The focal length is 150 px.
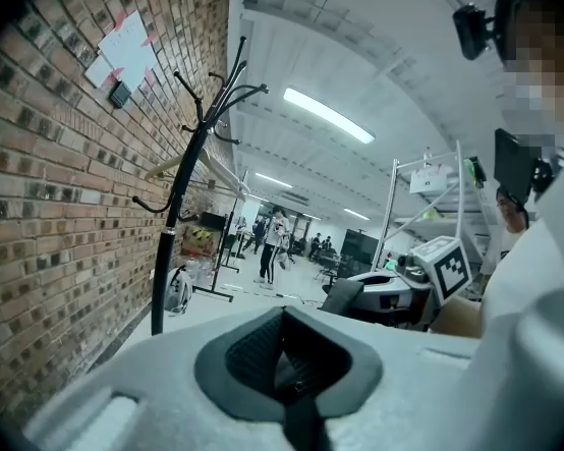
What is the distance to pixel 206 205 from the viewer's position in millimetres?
2487

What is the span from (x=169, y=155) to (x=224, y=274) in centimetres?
222.2

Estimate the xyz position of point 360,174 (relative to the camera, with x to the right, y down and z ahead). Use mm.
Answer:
(1852, -1223, 3328)

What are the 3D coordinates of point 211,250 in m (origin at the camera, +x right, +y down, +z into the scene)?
(-0.924, 0.325, 1.887)

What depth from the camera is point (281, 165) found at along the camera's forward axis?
12.946ft

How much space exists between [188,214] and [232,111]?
1.647 meters

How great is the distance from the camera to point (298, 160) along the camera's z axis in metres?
3.735

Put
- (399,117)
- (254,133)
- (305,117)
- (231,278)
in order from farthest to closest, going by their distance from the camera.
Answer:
(254,133), (231,278), (305,117), (399,117)

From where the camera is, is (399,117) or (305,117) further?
(305,117)

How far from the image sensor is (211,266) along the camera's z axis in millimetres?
2108

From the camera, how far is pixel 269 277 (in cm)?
290.8

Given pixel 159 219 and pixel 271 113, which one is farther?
pixel 271 113

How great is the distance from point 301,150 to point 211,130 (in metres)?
3.135

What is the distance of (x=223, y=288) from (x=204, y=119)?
7.232 feet

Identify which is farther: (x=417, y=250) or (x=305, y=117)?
(x=305, y=117)

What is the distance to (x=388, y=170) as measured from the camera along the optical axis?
2.737m

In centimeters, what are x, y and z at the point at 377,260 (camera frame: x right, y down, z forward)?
(77.4, 27.4, 111.0)

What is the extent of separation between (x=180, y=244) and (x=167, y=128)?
139.3cm

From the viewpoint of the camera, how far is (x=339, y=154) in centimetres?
266.5

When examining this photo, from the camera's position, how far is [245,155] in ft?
13.232

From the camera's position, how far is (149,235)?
0.973m

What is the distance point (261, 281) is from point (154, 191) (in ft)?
7.900

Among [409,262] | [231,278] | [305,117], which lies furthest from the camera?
[231,278]
